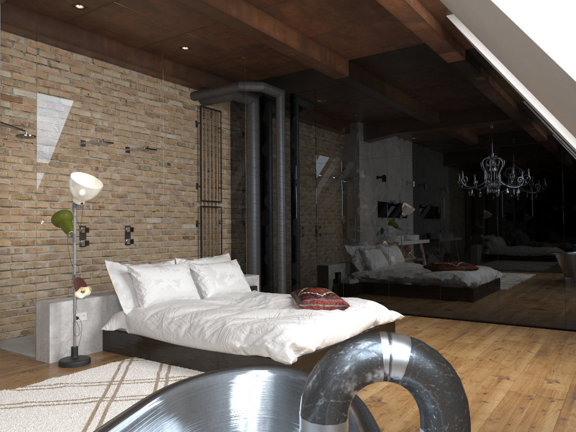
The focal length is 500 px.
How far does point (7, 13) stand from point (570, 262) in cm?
627

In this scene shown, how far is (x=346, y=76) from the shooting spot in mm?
6766

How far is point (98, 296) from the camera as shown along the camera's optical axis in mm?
4560

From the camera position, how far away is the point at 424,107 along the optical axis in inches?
242

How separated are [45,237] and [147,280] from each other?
3.08 ft

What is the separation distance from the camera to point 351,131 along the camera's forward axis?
22.0 feet

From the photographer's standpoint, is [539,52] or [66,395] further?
[66,395]

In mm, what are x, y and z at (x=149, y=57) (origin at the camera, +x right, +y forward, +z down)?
(-1475, 5307, -1691)

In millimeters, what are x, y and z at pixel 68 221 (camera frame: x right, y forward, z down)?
(-1861, 4238, 50)

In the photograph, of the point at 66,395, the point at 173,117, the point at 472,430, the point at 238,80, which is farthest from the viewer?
the point at 238,80

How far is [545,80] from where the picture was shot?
1252 mm

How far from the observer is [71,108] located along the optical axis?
14.9 feet

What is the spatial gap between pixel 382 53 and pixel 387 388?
4532 millimetres

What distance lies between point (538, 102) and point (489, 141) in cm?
129

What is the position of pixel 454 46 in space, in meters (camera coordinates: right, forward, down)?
(1.85, 5.53, -1.87)

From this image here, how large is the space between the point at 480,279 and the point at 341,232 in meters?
1.89

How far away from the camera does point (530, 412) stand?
9.69 ft

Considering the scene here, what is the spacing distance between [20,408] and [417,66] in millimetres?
5458

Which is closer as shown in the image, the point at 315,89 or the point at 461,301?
the point at 461,301

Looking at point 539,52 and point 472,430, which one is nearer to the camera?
point 539,52

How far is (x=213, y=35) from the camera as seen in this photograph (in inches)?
230

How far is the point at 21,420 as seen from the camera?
2.87 meters

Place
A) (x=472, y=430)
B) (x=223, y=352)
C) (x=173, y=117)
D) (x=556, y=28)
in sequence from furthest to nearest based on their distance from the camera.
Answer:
1. (x=173, y=117)
2. (x=223, y=352)
3. (x=472, y=430)
4. (x=556, y=28)
